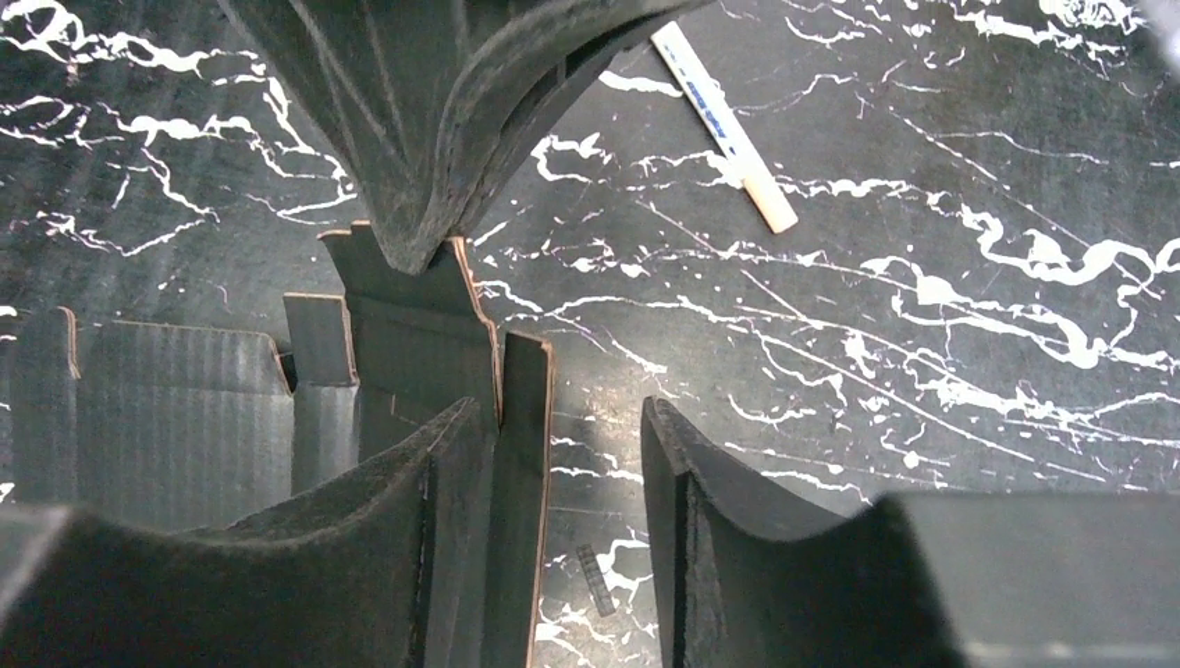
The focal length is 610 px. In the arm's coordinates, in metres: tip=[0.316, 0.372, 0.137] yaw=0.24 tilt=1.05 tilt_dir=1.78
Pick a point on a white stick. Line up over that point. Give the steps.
White stick: pixel (727, 128)
Where the gripper would land: (559, 411)
Offset right in the picture ≈ 0.079 m
Offset up in the picture ≈ 0.136 m
Picture right, in the arm's axes = (cos(yaw), sin(yaw)) = (cos(0.24), sin(0.24)) = (0.971, 0.238)
Picture up, in the arm's axes = (-sin(yaw), cos(yaw)) = (-0.238, 0.971)
Move = offset right × picture right + offset up × picture up = 0.079 × (0.971, 0.238) + 0.136 × (-0.238, 0.971) = (0.044, 0.151) m
Goal = tip + move = (0.316, 0.372) + (0.044, 0.151) = (0.360, 0.523) m
Length of the move = √(0.044² + 0.151²) = 0.157 m
Lined up to begin with (within 0.02 m)? 0.157 ≥ 0.02, so no
